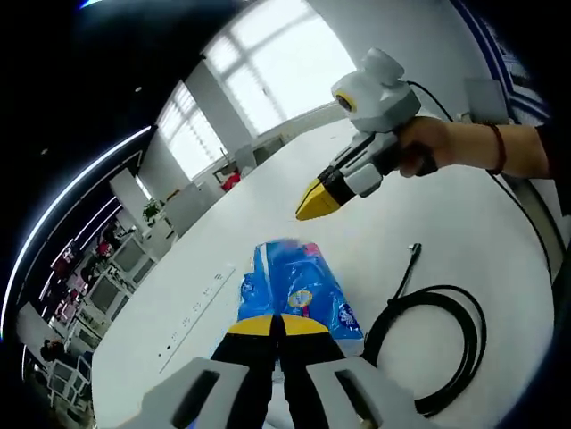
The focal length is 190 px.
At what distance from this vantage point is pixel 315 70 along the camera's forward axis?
1.483 m

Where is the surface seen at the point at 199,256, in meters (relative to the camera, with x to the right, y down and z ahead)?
(-0.255, 0.092, 0.548)

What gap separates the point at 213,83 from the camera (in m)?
2.121

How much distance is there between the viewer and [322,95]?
167.5 centimetres

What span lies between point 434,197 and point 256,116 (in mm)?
2592

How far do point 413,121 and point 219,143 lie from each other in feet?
11.200

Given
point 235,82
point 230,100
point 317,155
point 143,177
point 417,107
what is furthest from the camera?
point 143,177

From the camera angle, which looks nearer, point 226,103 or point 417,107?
point 417,107

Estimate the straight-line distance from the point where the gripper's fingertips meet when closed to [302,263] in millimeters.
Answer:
42

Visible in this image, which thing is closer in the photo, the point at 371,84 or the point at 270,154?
the point at 371,84

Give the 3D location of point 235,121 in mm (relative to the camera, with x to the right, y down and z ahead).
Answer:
(-697, -1593, 2494)

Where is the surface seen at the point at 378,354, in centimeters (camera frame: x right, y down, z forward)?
(9.7, 12.5, 13.7)

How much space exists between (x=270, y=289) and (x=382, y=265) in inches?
6.46

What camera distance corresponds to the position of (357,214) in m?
0.331

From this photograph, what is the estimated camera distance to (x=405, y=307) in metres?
0.154

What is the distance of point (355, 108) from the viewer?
143 mm

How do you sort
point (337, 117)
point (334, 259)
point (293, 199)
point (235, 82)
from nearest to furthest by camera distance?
point (334, 259), point (293, 199), point (337, 117), point (235, 82)

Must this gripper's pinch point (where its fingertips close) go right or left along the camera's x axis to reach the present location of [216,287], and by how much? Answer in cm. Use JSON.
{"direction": "left", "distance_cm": 13.5}

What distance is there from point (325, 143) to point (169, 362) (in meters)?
1.045

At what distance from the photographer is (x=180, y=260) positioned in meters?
0.612

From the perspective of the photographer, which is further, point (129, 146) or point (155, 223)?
point (129, 146)

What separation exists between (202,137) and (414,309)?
385.1 cm

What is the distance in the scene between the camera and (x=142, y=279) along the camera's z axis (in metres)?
1.804

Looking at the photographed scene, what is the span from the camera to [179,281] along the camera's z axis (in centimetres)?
48.7

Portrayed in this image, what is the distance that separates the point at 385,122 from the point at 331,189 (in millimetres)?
82

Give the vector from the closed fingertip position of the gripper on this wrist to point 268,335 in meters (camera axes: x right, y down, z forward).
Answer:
(-0.003, 0.003, -0.042)

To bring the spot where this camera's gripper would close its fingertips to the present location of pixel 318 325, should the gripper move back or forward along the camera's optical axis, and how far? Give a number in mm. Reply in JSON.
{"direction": "back", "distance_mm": 39}
